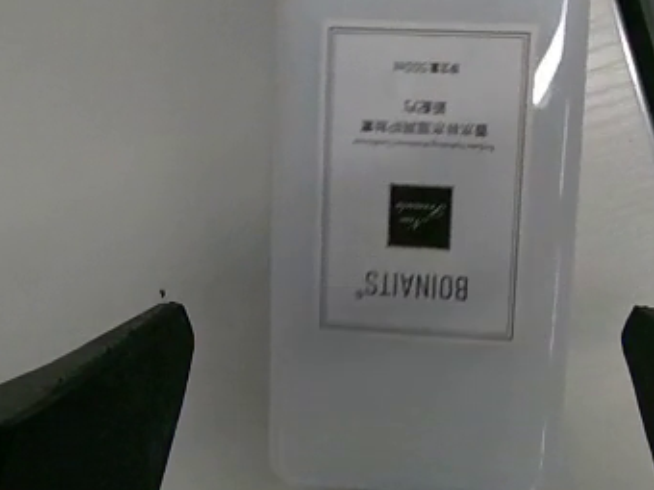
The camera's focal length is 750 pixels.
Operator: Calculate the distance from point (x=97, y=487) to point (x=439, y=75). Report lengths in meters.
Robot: 0.107 m
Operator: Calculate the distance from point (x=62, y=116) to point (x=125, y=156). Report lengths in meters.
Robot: 0.023 m
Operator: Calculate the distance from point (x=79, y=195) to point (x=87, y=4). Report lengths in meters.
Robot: 0.057 m
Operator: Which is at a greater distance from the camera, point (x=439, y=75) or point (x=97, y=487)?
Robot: point (x=439, y=75)
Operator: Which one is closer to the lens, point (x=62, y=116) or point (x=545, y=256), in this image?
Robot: point (x=545, y=256)
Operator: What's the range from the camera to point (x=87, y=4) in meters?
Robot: 0.230 m
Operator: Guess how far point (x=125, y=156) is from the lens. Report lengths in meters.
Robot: 0.233 m
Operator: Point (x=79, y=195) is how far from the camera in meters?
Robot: 0.238 m
